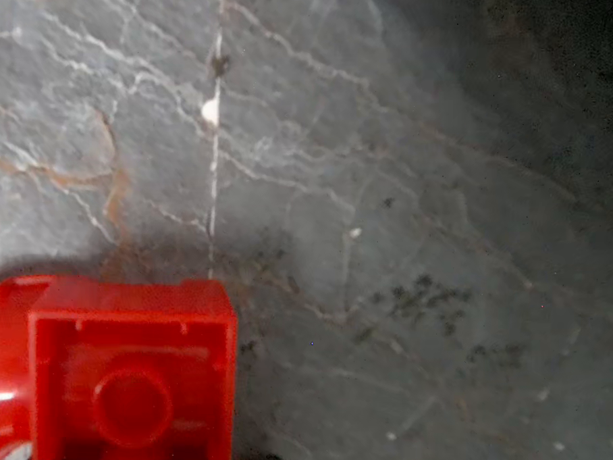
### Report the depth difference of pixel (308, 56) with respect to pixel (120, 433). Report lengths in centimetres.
By about 2.2 cm.

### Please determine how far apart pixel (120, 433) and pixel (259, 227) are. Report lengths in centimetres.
Approximately 4.4 cm.

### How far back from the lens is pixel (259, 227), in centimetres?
Pixel (259, 227) sits about 9.2 cm away.

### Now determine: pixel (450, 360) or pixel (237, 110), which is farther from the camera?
The farther one is pixel (450, 360).

